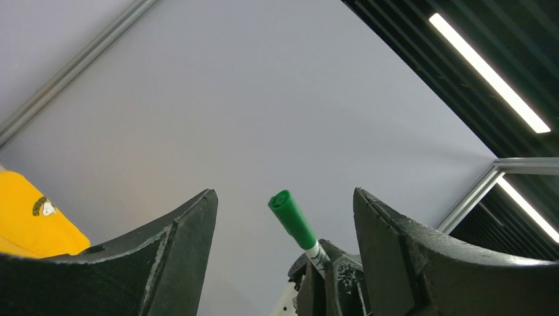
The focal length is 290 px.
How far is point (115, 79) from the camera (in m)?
0.770
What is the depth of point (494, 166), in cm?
80.9
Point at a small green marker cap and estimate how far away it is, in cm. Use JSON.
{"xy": [282, 204], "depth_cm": 13.8}
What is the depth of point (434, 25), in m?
2.139
